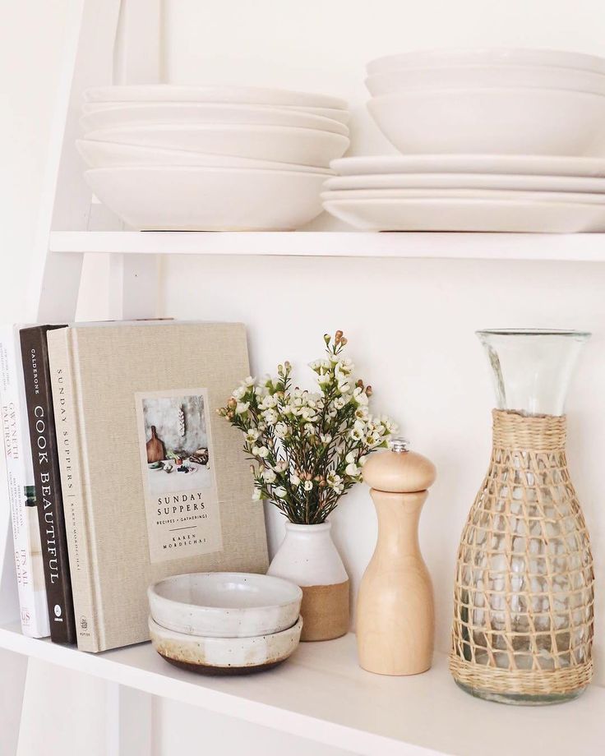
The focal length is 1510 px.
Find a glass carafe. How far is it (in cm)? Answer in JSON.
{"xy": [525, 537], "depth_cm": 111.7}
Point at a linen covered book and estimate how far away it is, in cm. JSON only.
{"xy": [148, 464], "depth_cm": 124.8}
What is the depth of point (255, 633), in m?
1.156
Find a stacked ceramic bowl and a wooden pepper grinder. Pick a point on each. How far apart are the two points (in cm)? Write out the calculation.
Stacked ceramic bowl: pixel (210, 154), depth ≈ 116.0 cm
Wooden pepper grinder: pixel (396, 569), depth ≈ 117.7 cm
Gap across the image ≈ 35.2 cm
Depth gap = 117.7 − 116.0 = 1.7 cm
Total distance = √(gap across the image² + depth gap²) = √(35.2² + 1.7²) = 35.2 cm
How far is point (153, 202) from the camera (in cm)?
118.6
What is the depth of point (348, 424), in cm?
127.7
